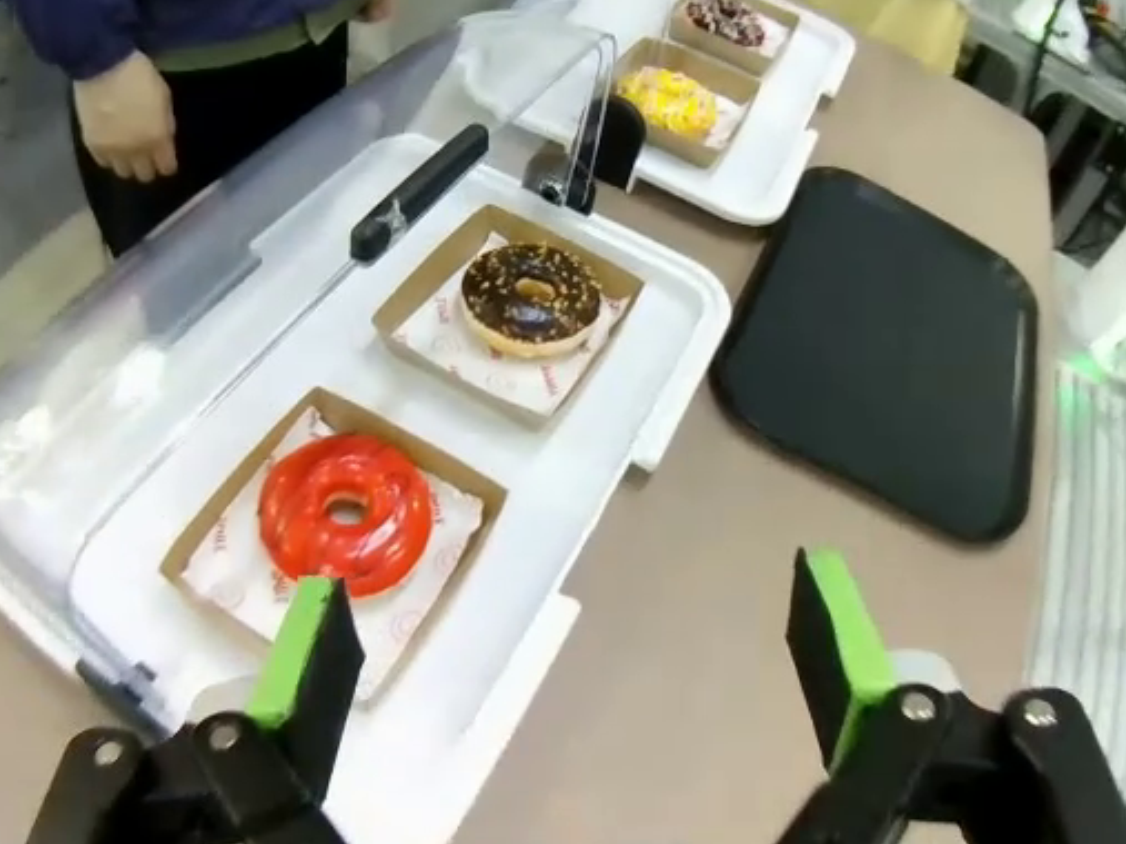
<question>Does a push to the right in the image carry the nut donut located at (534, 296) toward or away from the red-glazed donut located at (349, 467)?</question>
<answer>Away from.</answer>
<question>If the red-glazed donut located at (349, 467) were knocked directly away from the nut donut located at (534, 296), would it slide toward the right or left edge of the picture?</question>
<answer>Left.</answer>
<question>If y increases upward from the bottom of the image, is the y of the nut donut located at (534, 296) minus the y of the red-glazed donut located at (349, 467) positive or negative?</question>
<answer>Positive.</answer>
